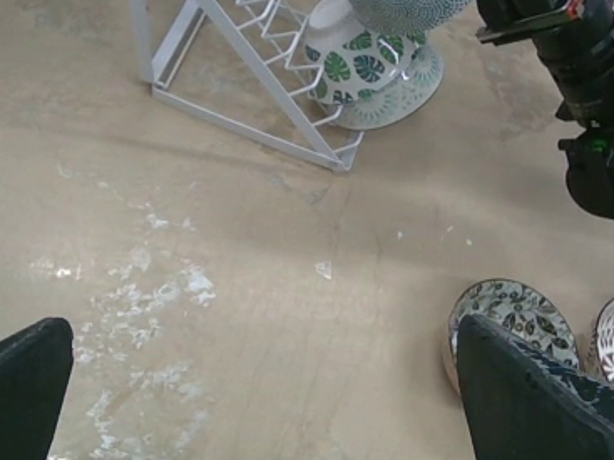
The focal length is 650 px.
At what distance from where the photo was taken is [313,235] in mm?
579

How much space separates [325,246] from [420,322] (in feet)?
0.348

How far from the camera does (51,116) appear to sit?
55.4 centimetres

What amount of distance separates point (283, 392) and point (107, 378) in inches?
5.24

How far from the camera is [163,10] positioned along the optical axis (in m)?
0.638

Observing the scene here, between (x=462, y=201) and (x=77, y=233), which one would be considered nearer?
(x=77, y=233)

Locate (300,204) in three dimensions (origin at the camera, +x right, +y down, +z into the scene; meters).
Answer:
(-0.006, -0.023, 0.588)

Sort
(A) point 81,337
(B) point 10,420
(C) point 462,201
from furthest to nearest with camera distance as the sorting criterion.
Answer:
1. (C) point 462,201
2. (A) point 81,337
3. (B) point 10,420

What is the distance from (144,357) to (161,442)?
6.4 centimetres

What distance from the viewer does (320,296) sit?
55.3cm

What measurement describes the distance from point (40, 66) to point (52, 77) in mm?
16

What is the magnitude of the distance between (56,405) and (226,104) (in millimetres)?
499

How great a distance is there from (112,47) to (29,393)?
53.5 centimetres

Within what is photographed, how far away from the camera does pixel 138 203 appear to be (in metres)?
0.542

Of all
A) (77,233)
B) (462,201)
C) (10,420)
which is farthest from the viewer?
(462,201)

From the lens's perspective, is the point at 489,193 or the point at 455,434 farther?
the point at 489,193

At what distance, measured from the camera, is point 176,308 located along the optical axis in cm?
51.3

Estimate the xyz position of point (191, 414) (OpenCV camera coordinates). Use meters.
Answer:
(-0.086, 0.136, 0.482)

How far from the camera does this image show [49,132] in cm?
54.7

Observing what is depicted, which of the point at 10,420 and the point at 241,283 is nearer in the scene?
the point at 10,420

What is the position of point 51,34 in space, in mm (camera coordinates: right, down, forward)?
(-236, -180, 590)

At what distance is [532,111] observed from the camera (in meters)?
0.731

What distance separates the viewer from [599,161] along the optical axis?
49.5 cm
